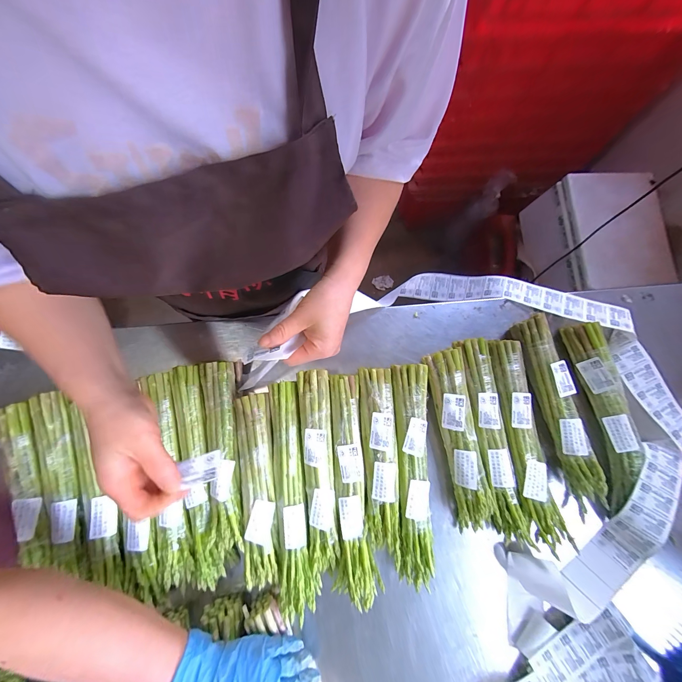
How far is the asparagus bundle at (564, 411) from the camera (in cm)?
43.5
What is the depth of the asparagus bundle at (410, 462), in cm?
42.3
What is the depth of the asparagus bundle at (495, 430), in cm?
42.4
